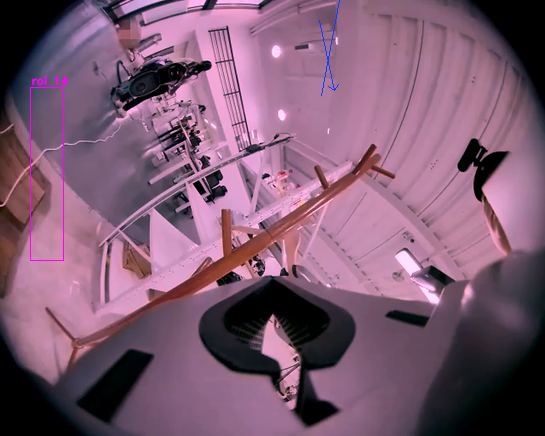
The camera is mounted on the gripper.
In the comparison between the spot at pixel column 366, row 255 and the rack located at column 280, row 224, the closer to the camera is the rack located at column 280, row 224.
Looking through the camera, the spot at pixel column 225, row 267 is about 9 inches away.
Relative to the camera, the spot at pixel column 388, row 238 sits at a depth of 61 inches.
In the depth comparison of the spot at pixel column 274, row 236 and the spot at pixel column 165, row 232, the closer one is the spot at pixel column 274, row 236.
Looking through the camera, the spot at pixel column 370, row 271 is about 87 inches away.
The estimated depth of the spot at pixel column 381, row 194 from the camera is 50 inches.
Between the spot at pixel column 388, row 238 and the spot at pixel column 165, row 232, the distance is 105 inches.
